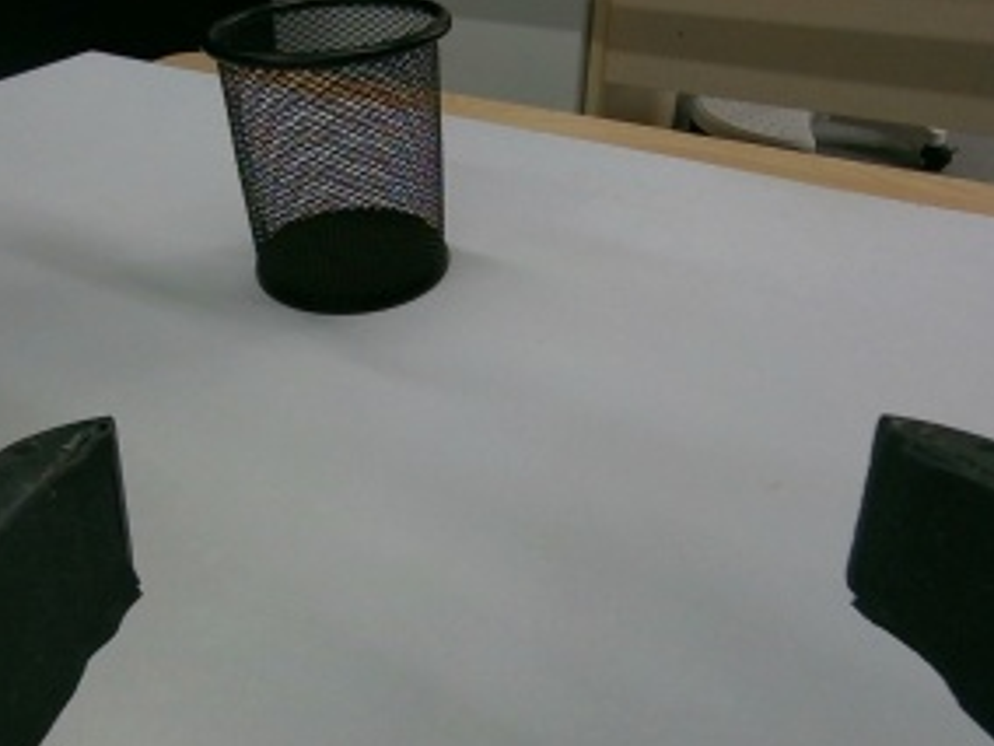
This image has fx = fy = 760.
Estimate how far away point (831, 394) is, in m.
0.25
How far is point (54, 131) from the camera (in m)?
0.48
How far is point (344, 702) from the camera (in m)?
0.17
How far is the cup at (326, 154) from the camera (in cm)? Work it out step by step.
Real span ≈ 7.7 cm
Endpoints: (236, 154), (442, 154)
Apparent span = 442 - 236 = 206 px
Distance = focal length · real span / apparent span = 760 · 7.7 / 206 = 28.4 cm
